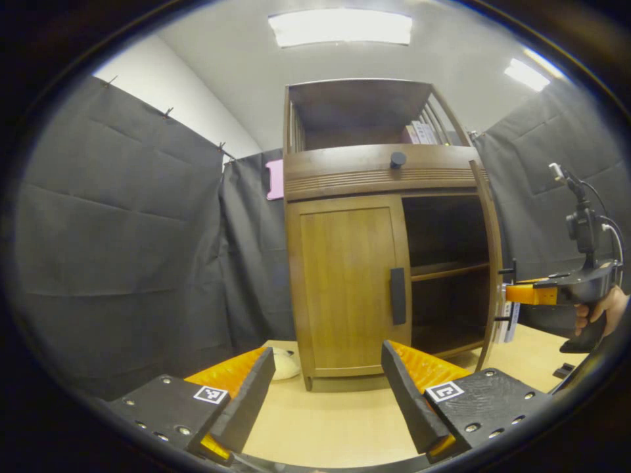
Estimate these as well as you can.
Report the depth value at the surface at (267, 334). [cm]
101.2 cm

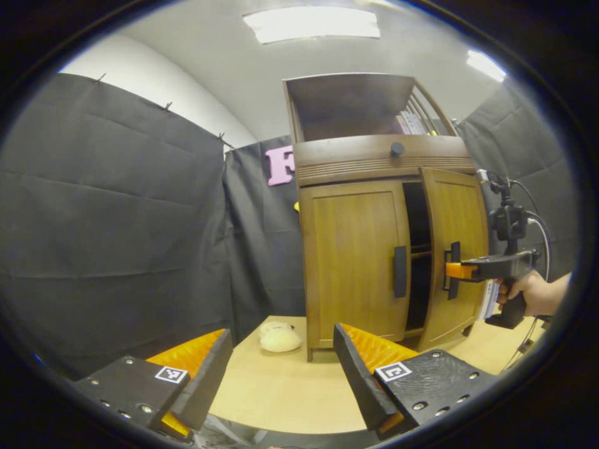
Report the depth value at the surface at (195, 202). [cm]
100.7 cm

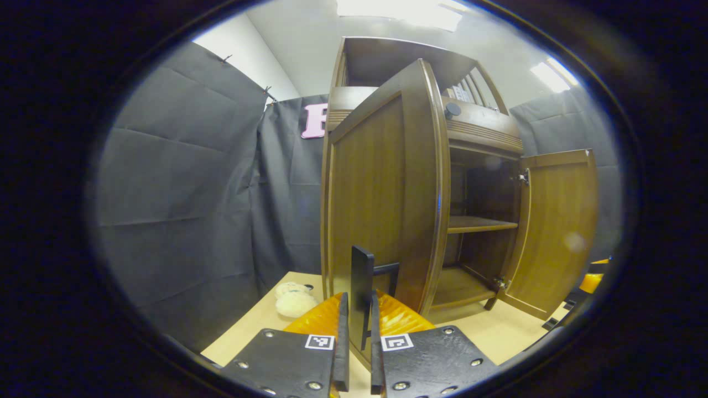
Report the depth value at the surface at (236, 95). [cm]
68.7 cm

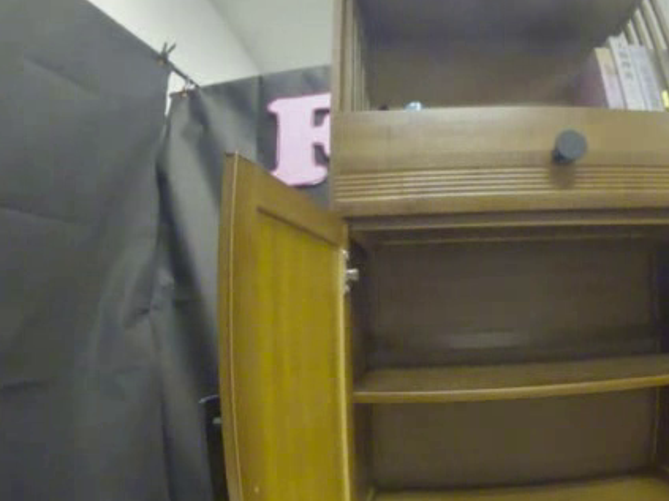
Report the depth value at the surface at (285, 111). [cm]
131.3 cm

